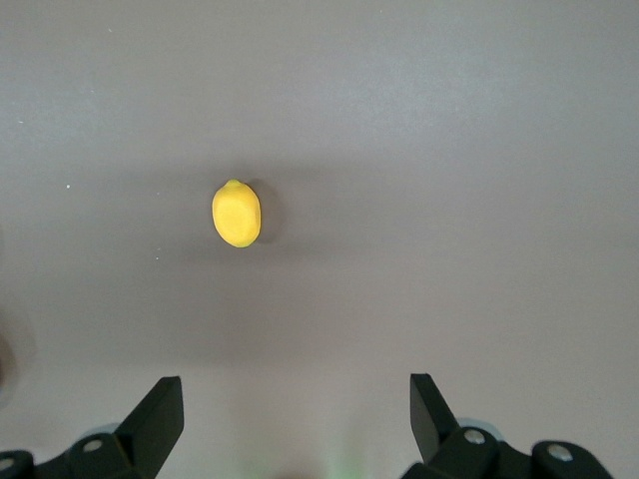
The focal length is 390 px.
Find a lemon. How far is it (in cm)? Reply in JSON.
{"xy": [237, 214], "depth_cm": 49.7}
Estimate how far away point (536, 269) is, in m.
0.55
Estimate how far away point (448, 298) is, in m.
0.57
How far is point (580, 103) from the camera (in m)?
0.49
